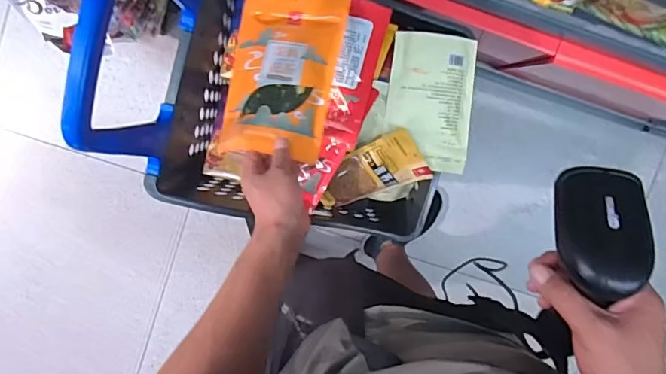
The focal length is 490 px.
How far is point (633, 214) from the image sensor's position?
0.381 metres

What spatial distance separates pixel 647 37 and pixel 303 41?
0.617 m

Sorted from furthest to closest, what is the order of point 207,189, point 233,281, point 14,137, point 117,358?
point 117,358
point 14,137
point 207,189
point 233,281

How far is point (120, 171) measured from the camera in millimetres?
1270

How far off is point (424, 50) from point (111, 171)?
0.905m

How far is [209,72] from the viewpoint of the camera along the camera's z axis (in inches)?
30.42

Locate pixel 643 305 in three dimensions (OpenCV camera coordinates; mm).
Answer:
(223, 84, 375)

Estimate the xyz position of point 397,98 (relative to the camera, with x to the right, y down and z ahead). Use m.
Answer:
(0.102, -0.146, 0.794)

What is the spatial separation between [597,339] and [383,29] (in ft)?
1.779

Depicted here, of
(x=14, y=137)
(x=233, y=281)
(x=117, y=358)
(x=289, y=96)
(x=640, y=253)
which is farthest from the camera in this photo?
(x=117, y=358)

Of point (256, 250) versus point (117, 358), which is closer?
point (256, 250)

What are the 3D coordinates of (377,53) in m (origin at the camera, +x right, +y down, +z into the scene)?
(0.069, -0.215, 0.771)

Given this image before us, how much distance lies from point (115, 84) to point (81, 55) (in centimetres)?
85.2

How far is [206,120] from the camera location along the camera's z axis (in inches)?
31.81

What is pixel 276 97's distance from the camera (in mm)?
612

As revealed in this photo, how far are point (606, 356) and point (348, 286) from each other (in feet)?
0.891

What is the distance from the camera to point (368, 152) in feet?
2.671

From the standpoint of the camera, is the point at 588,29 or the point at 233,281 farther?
the point at 588,29

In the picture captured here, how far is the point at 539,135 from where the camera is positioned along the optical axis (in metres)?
1.389

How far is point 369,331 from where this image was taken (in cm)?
50.7

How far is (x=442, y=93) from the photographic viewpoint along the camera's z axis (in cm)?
79.7

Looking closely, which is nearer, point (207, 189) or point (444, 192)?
point (207, 189)

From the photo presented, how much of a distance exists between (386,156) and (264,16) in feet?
1.031
